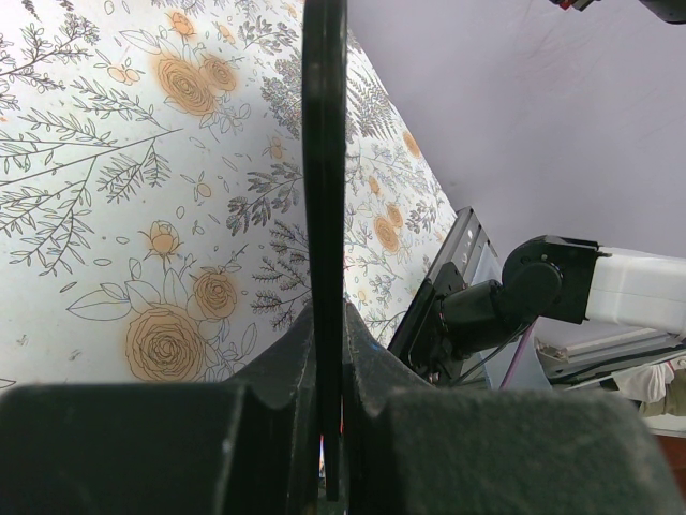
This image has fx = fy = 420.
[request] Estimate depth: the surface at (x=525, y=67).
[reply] 0.546 m.
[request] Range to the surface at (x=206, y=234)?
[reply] 0.236 m.
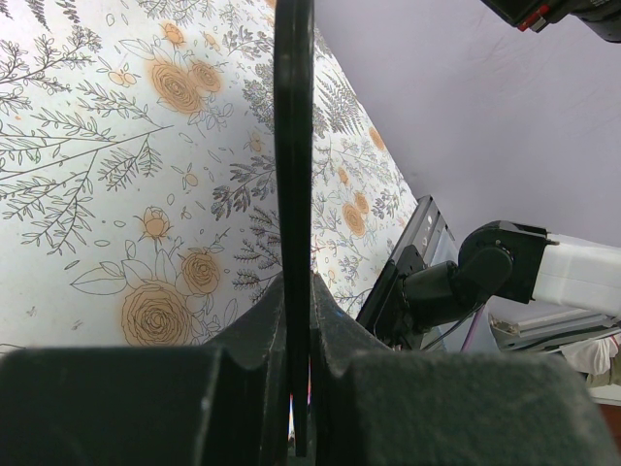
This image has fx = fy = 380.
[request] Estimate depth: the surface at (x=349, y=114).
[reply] 0.528 m.
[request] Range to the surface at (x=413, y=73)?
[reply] 0.589 m.
